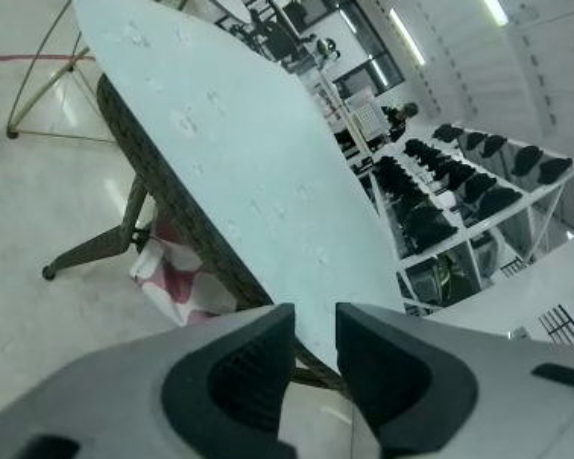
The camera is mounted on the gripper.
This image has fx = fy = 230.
Q: How far from the camera would you say the surface at (166, 256) is (meters)? No need to be exact.
A: about 0.4 meters
Q: How far from the camera would you say the surface at (268, 49) is (meters)? No need to be exact.
A: about 1.9 meters
Q: How far from the camera would you say the surface at (506, 134) is (meters)? No need to be exact.
A: about 2.5 meters
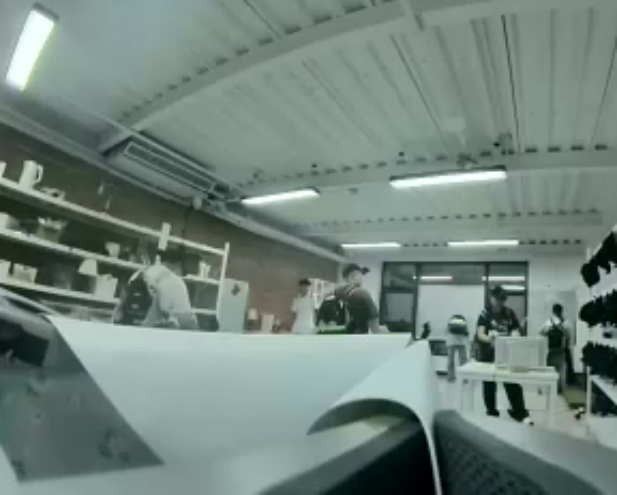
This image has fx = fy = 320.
Q: How far from the camera would you say the surface at (566, 97) is (meters)? No need to be exact.
A: about 1.8 meters
Q: How far from the camera would you say the surface at (358, 183) is (meters)? No need to be exact.
A: about 3.9 meters
Q: How far from the camera would you say the surface at (393, 125) is (meters)? No need to be exact.
A: about 2.9 meters
